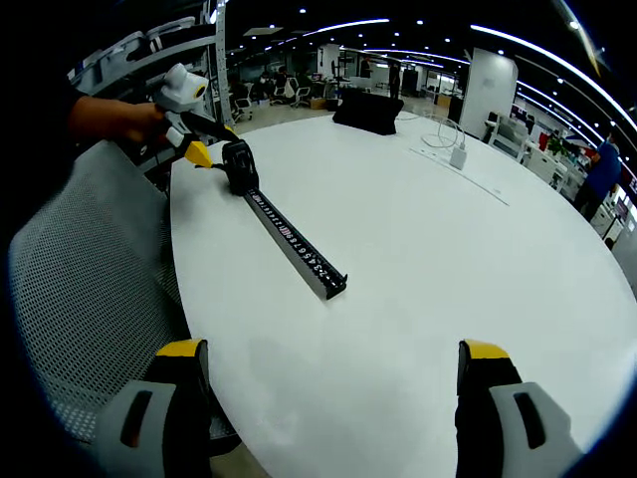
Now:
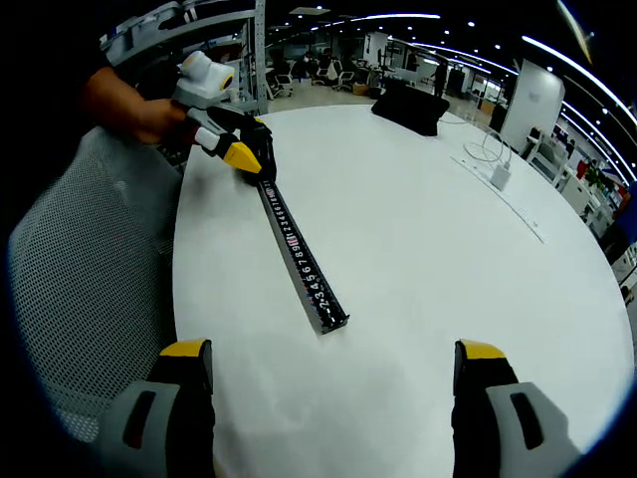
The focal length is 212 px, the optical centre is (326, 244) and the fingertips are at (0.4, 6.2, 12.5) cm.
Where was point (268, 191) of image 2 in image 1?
[255, 197]
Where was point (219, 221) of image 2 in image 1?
[213, 227]
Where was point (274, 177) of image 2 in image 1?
[257, 185]
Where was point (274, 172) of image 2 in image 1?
[256, 181]
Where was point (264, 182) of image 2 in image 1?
[249, 191]
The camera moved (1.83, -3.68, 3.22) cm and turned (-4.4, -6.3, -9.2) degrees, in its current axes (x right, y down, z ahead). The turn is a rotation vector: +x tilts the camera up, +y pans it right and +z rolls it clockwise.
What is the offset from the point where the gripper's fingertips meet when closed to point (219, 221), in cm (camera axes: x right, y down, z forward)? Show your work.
Same point in image 1: (213, 227)
Lens distortion: small
Corrected for the turn = (213, 227) rotated by (4.4, 6.3, 9.2) degrees = (245, 196)
Shift in x = 245 − 219 = 26 px
Pixels from centre = 245 − 326 = -81 px
Depth = (focal length × move right − pixels from centre × move ahead) ÷ shift = (212 × 1.83 − (-81) × 3.22) ÷ 26 = (387.96 − (-260.82)) ÷ 26 = 648.78 ÷ 26 = 25.0 cm
Right of the camera ≈ -14.0 cm
Down from the camera ≈ -3.0 cm
Offset = (right, down, depth) − fingertips = (-14.0, -3.0, 25.0) − (0.4, 6.2, 12.5) = (-14.4, -9.2, 12.5) cm
If I closed now, would that point be between the fingertips? no
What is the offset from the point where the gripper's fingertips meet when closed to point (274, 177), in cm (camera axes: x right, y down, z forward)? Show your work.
Same point in image 1: (257, 185)
Lens distortion: too large to triangulate
Depth ≈ 30.5 cm
Right of the camera ≈ -8.0 cm
Down from the camera ≈ -10.2 cm
Offset = (right, down, depth) − fingertips = (-8.0, -10.2, 30.5) − (0.4, 6.2, 12.5) = (-8.4, -16.4, 18.0) cm
If I closed now, would that point be between the fingertips? no
